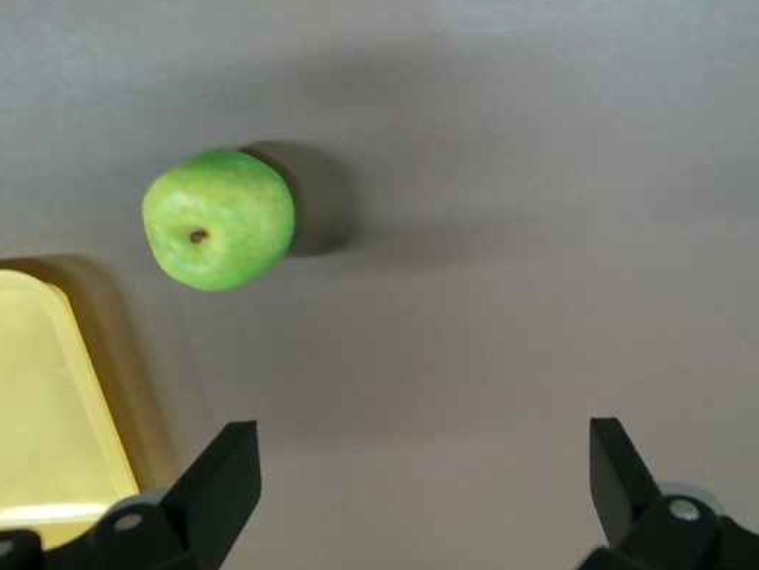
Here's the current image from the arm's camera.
Which way is the apple, left or right of the gripper jaws? Reply in plain English. -> Relative to the end effector, the apple falls on the left.
In gripper-forward terms, how far away is the apple from the tips (inches)? Reply in plain English. -> Only counting the approach direction, the apple is forward of the fingertip plane by 5.7 in.
Work out whether, in its camera frame, the gripper shifts up or down to point straight at the apple. Reply in plain English. -> Judging by the wrist camera, the tool tip reaches alignment with the apple by moving up.
